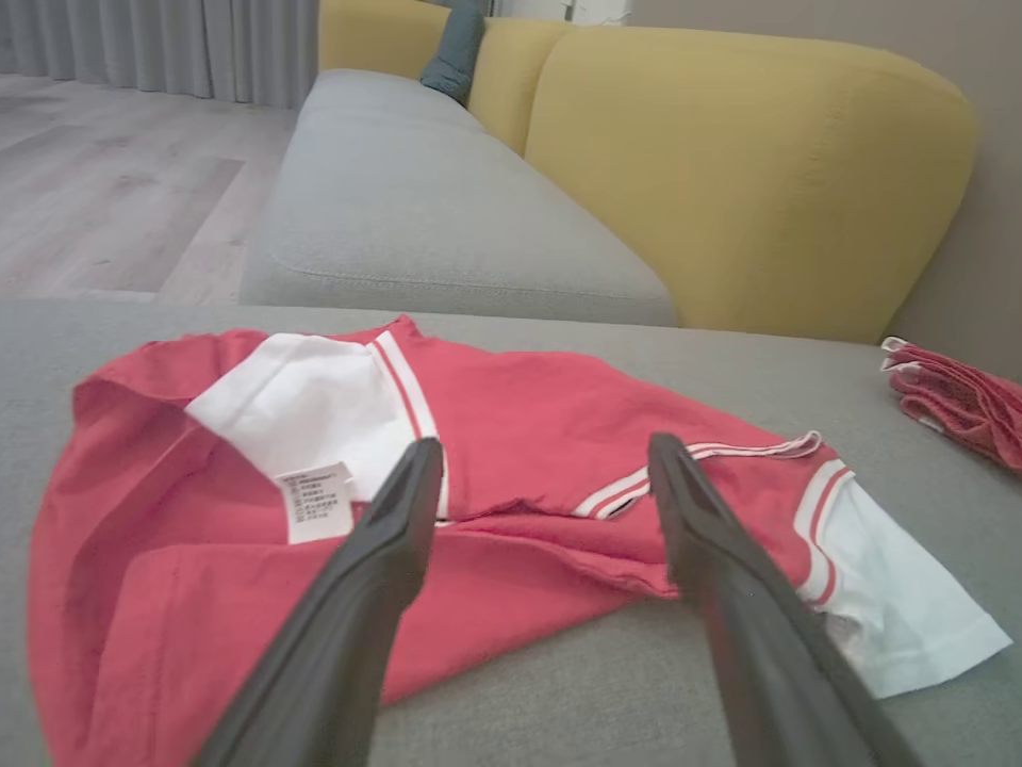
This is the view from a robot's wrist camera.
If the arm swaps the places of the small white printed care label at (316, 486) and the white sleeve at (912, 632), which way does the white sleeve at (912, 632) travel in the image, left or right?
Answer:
left
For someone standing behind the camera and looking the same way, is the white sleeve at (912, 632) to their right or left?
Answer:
right
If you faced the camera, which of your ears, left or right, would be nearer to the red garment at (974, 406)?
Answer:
left
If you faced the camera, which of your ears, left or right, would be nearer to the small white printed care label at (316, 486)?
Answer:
right
